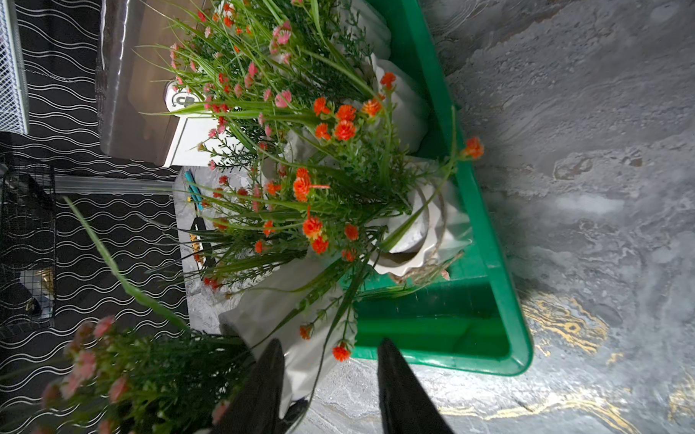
Input: which is nearer, pixel (x=378, y=236) or pixel (x=504, y=386)
Options: pixel (x=378, y=236) | pixel (x=504, y=386)
Output: pixel (x=378, y=236)
Input: How far away from the viewer does pixel (x=390, y=303) sit?
Options: 30 centimetres | 43 centimetres | 20 centimetres | 63 centimetres
Output: 30 centimetres
Input: Judging from the image, how far is pixel (x=390, y=303) from pixel (x=180, y=23)?
Options: 69 centimetres | 38 centimetres
Output: 38 centimetres
Input: Determine whether pixel (x=441, y=236) or pixel (x=340, y=423) is closer to the camera.
Options: pixel (x=441, y=236) | pixel (x=340, y=423)
Output: pixel (x=441, y=236)
Input: Is the distance from the camera to pixel (x=622, y=309) smaller than the distance from the camera to pixel (x=180, y=23)?
Options: Yes | No
Output: Yes
